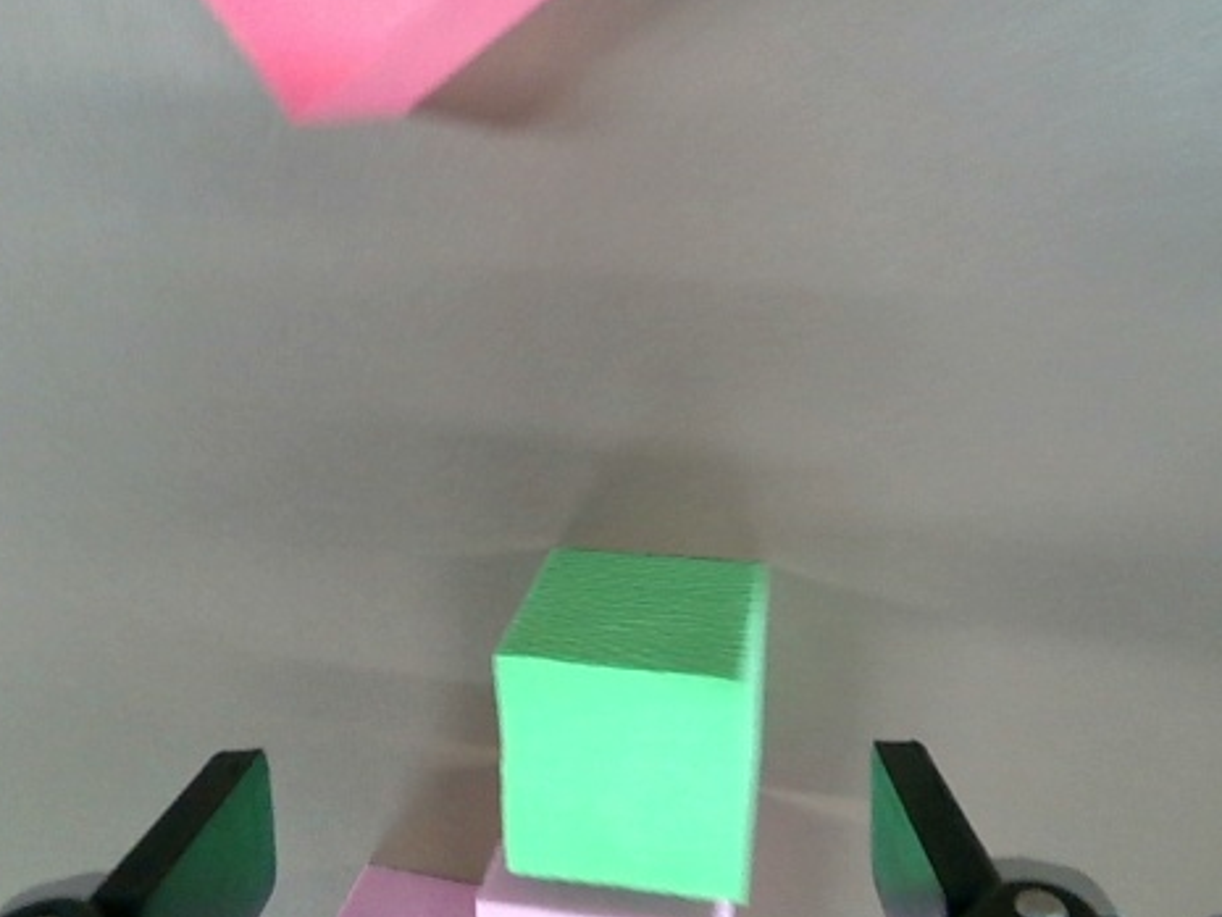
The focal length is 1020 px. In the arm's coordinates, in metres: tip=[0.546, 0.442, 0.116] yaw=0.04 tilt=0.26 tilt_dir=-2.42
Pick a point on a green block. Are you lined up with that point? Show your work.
Green block: pixel (629, 658)
Spot straight below the gripper: (683, 492)
Offset right in the picture ~ -0.005 m
Offset up in the picture ~ -0.022 m
Picture right, in the arm's axes = (cos(yaw), sin(yaw)) = (cos(0.04), sin(0.04)) = (0.999, 0.040)
Picture up, in the arm's axes = (-sin(yaw), cos(yaw)) = (-0.040, 0.999)
Move = offset right * picture right + offset up * picture up = -0.005 * (0.999, 0.040) + (-0.022) * (-0.040, 0.999) = (-0.004, -0.022) m
Target = tip + move = (0.546, 0.442) + (-0.004, -0.022) = (0.542, 0.420) m
Length of the move = sqrt((-0.004)**2 + (-0.022)**2) = 0.022 m
Lined up (within 0.02 m)? 0.022 >= 0.02, so no
